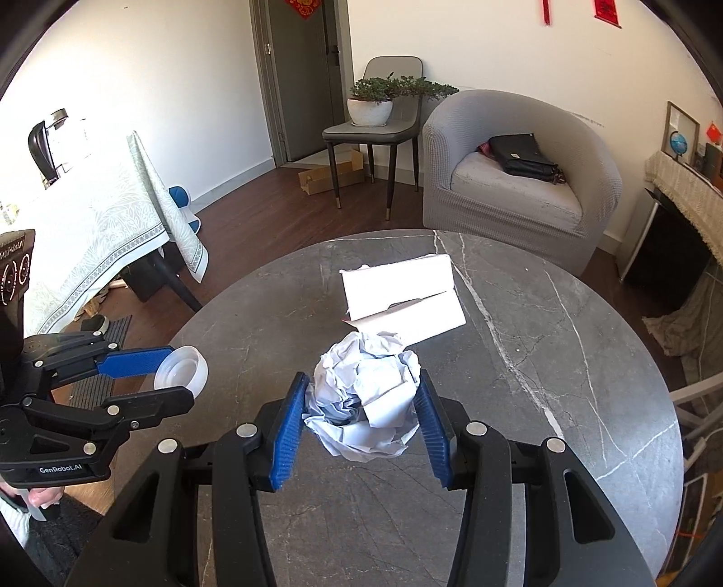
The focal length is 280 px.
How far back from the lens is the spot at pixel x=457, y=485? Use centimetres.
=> 6.2 cm.
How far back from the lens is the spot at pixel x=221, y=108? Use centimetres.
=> 143.8 cm.
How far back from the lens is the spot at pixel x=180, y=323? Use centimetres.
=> 94.1 cm.
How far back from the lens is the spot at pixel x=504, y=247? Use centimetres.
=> 27.3 cm.
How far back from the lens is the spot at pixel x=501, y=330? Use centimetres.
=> 19.9 cm.
